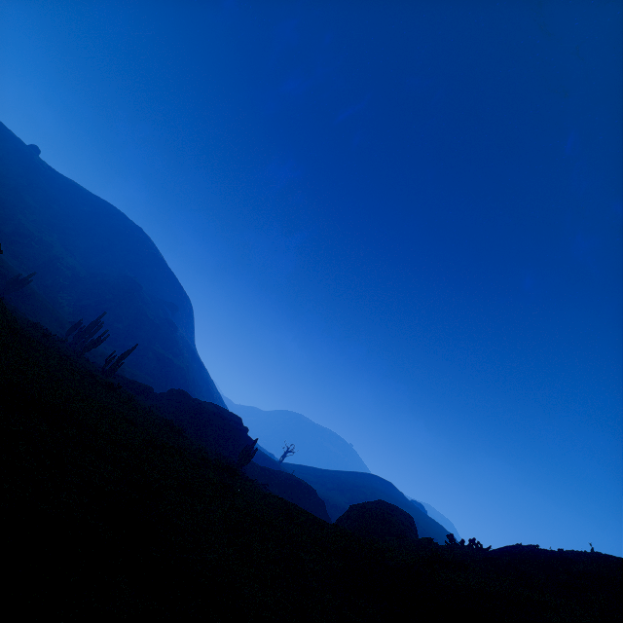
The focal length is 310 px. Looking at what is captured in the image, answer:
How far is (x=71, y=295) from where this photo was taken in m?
66.6

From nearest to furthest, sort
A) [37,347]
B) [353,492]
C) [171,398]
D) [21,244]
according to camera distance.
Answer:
[37,347], [171,398], [21,244], [353,492]

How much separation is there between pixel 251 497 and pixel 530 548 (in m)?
9.67

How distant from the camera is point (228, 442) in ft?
126

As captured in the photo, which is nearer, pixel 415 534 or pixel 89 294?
pixel 415 534

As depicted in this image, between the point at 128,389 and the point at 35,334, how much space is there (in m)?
16.8

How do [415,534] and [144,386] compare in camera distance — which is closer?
[415,534]

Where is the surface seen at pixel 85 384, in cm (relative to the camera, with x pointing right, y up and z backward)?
(-847, -272, -1166)

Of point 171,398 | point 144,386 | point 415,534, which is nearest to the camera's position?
point 415,534

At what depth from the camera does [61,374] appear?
9914 mm

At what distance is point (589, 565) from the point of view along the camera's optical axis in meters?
8.85

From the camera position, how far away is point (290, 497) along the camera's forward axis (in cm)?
4169

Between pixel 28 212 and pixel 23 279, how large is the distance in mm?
52006

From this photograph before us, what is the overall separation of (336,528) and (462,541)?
640 centimetres

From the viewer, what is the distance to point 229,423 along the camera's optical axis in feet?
129

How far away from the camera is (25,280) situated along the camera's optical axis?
1483 inches

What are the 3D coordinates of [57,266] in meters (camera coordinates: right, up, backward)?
(-55.56, 9.92, -68.25)

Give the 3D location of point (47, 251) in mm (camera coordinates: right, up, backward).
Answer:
(-58171, 13177, -68562)

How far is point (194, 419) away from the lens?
36938 mm

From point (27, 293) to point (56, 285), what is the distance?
22520 millimetres

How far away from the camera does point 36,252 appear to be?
6544 centimetres

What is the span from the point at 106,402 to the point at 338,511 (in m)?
67.2

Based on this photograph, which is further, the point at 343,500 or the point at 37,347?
the point at 343,500
